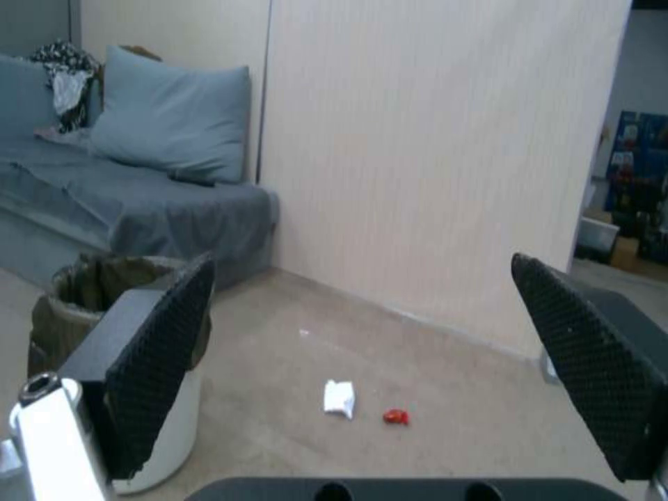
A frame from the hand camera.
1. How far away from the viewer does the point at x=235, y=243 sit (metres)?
Roughly 1.317 metres.
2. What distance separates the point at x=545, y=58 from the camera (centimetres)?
Roughly 119.7 centimetres.
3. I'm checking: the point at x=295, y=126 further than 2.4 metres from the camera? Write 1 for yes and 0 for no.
0
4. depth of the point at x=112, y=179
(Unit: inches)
Roughly 44.4 inches.
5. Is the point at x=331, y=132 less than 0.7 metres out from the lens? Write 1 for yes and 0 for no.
0
